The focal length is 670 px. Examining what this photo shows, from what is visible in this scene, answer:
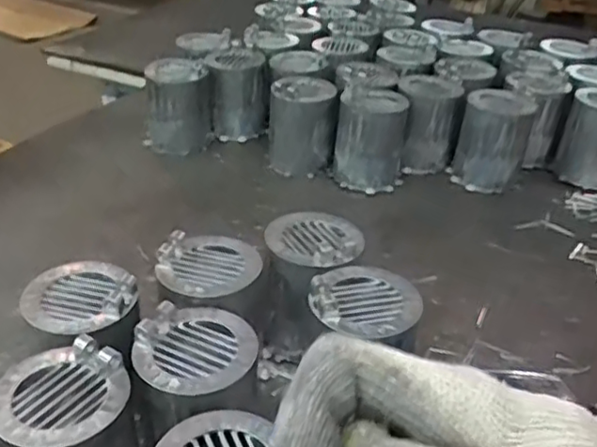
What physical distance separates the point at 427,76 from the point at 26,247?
0.604m

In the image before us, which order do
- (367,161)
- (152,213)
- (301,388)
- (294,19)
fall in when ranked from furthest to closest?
1. (294,19)
2. (367,161)
3. (152,213)
4. (301,388)

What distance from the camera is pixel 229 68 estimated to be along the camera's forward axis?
1.002 meters

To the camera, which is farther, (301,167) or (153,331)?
(301,167)

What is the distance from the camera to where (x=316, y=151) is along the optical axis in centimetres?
91.7

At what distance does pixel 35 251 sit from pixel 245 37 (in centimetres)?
52.3

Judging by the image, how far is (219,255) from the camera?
1.881 ft

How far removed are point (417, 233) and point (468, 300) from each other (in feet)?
0.452

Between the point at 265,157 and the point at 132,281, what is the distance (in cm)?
51.0

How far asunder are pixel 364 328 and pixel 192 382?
5.26 inches

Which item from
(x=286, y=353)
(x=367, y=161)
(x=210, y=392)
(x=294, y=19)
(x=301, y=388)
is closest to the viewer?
(x=301, y=388)

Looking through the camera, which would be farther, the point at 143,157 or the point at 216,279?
the point at 143,157

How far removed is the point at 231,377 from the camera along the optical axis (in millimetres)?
450

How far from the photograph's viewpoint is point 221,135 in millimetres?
1020

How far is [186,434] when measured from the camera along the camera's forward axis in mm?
405

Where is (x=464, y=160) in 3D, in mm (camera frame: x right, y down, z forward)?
(234, -89, 943)

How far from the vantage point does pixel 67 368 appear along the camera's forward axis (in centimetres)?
45.4

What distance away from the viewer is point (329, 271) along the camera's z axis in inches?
21.94

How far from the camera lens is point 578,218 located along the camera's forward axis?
0.882 meters

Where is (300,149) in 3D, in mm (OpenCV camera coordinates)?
(2, -102, 918)

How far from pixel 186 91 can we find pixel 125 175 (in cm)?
15.0

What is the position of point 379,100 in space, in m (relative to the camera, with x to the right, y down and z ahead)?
(0.109, -0.166, 0.905)
